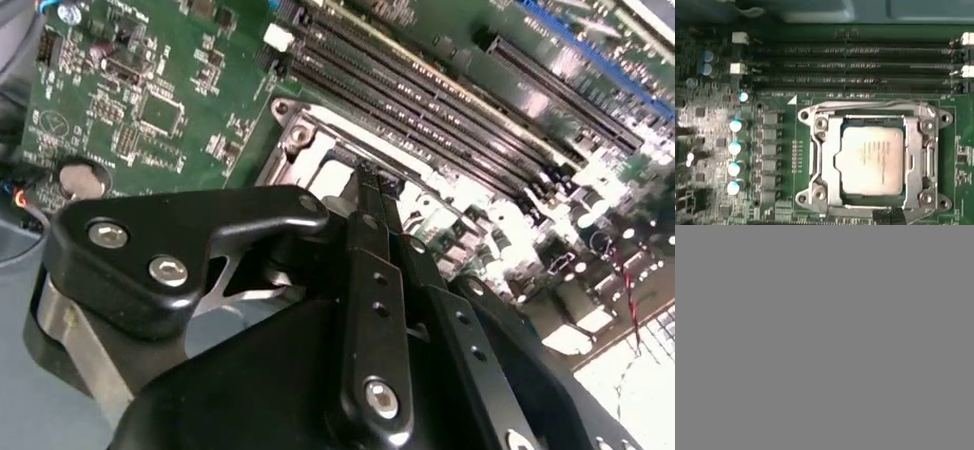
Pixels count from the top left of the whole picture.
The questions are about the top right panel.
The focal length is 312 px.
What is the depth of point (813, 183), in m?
0.202
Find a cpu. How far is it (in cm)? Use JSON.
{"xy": [871, 159], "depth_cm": 19.9}
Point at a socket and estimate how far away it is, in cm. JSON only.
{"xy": [923, 146], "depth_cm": 20.2}
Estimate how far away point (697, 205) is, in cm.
20.3
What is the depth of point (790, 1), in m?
0.187
